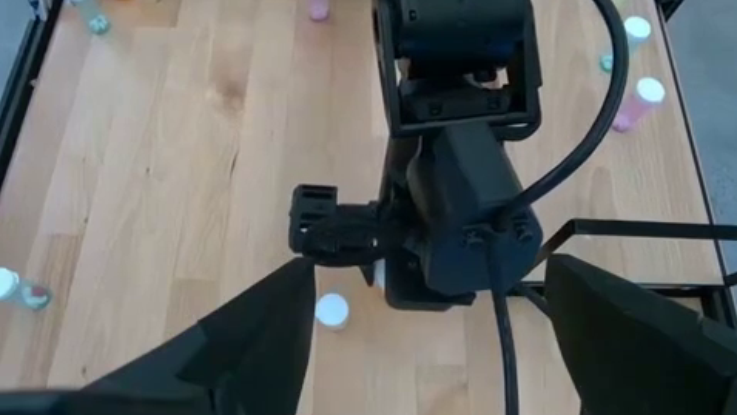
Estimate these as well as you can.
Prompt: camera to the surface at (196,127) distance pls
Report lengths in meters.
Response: Approximately 0.547 meters.

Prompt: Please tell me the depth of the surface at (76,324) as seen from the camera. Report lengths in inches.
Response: 18.6 inches or so.

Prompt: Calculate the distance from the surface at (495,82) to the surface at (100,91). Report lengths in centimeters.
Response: About 47.4 centimeters, straight-line.

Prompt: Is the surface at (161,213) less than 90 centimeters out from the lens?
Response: Yes

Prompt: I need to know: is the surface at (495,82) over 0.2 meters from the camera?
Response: Yes

